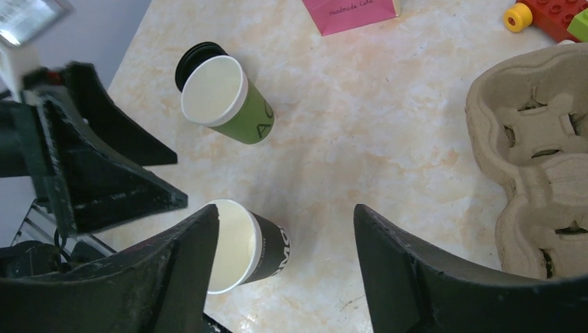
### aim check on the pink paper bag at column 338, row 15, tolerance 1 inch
no

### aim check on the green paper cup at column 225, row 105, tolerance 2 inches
no

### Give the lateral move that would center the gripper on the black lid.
left by 5.3 inches

